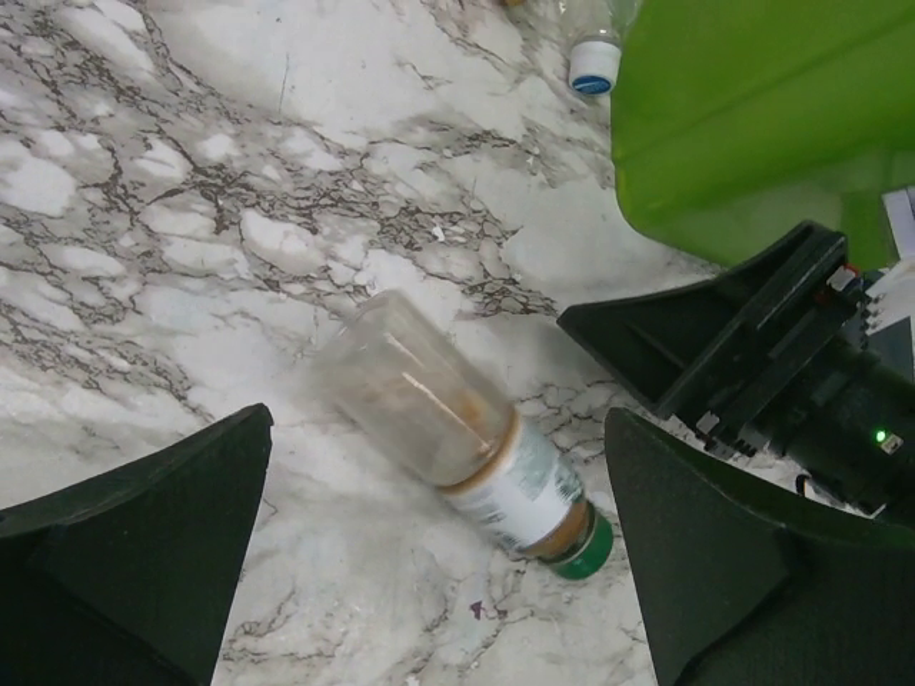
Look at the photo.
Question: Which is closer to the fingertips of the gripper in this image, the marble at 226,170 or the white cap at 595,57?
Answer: the marble

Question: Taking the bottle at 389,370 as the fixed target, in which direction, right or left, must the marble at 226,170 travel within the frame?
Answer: right

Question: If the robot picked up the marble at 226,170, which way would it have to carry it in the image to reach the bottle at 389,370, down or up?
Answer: down

